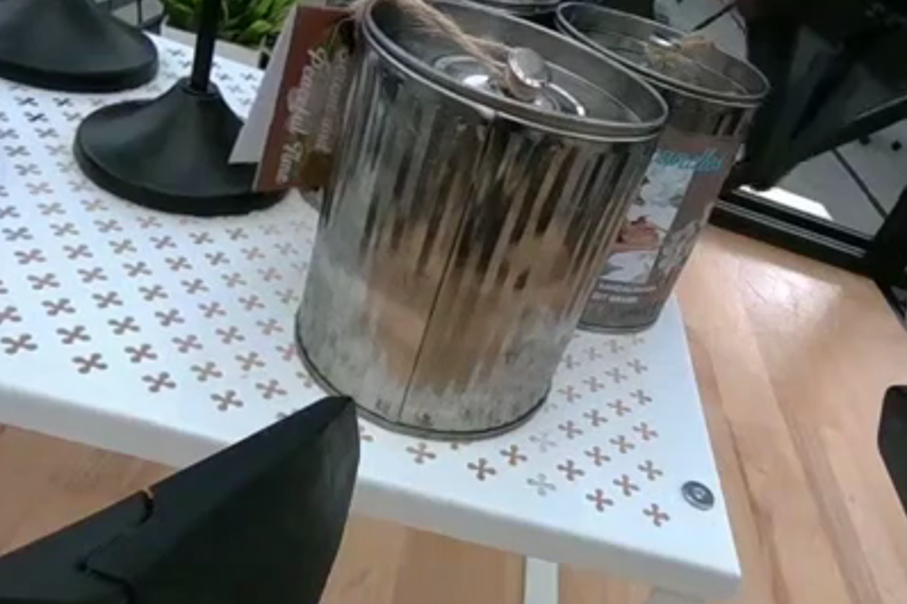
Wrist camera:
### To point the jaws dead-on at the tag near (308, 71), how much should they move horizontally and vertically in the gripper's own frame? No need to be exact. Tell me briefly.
7 centimetres to the left and 4 centimetres up.

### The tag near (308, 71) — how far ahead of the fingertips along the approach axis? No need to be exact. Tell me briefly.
9 centimetres ahead.

